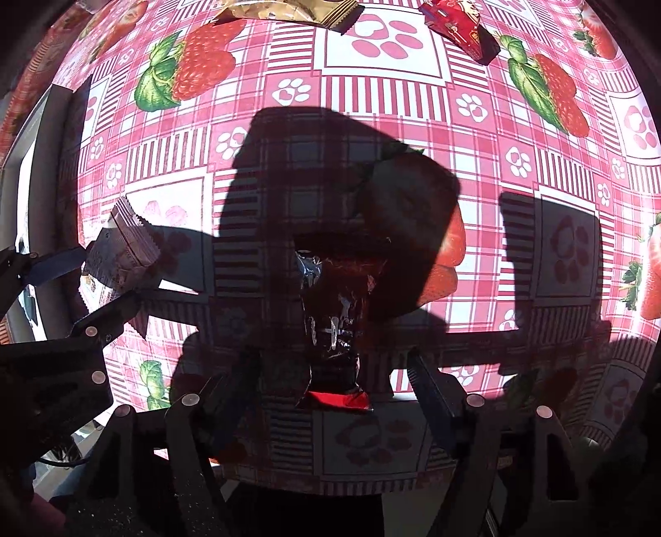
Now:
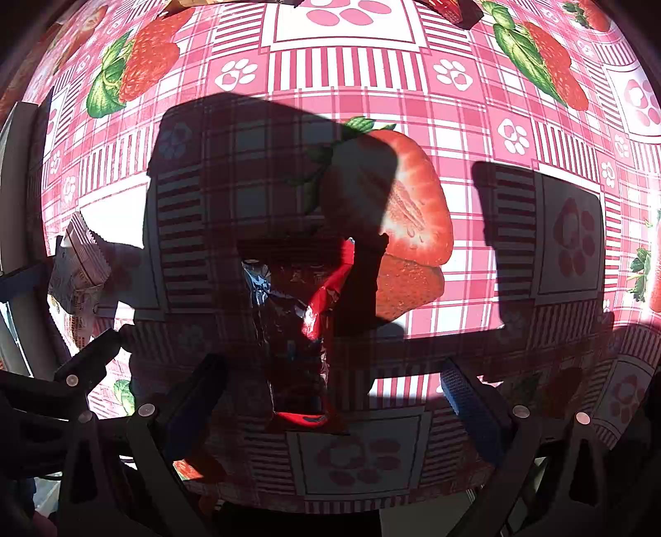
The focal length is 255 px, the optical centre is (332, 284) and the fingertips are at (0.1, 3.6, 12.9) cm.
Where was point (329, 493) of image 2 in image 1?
[344, 474]
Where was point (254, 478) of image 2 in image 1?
[273, 457]
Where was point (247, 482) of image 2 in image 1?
[266, 462]
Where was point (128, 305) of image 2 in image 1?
[171, 287]
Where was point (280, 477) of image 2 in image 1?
[300, 457]
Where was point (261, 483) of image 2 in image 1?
[280, 463]
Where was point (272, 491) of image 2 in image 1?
[289, 471]
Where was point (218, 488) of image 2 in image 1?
[236, 469]
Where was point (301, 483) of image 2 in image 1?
[319, 463]
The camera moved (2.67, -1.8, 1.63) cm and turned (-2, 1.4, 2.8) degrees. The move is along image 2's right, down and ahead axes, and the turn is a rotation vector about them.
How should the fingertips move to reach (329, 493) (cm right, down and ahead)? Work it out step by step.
Same point in image 1: (344, 474)
Lens distortion: too large to triangulate
Estimated depth ≈ 14.5 cm
Right of the camera ≈ -0.3 cm
Down from the camera ≈ 15.9 cm
Offset = (right, down, depth) − fingertips = (-0.3, 15.9, 14.5) − (0.1, 3.6, 12.9) = (-0.4, 12.3, 1.6) cm
Is that point where the fingertips would close? no
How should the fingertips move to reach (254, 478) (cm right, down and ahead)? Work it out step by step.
Same point in image 1: (273, 457)
Lens distortion: too large to triangulate
Estimated depth ≈ 14.2 cm
Right of the camera ≈ -5.8 cm
Down from the camera ≈ 14.5 cm
Offset = (right, down, depth) − fingertips = (-5.8, 14.5, 14.2) − (0.1, 3.6, 12.9) = (-5.9, 10.9, 1.3) cm
Is that point where the fingertips would close? no
